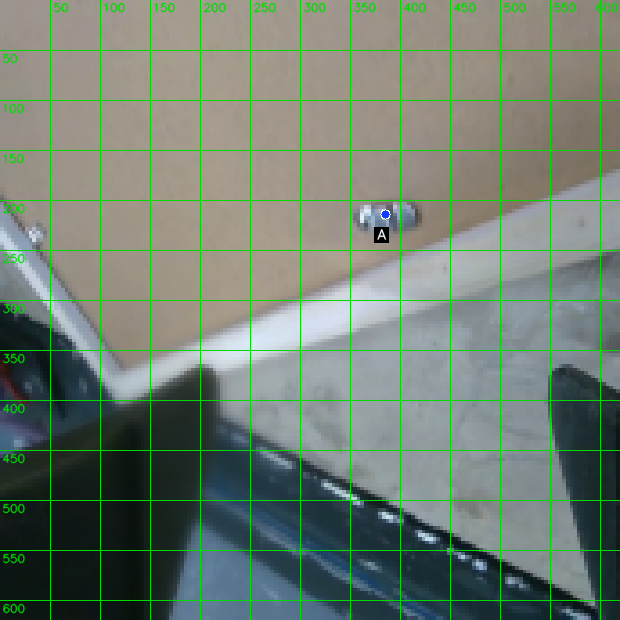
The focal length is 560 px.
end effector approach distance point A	5 cm
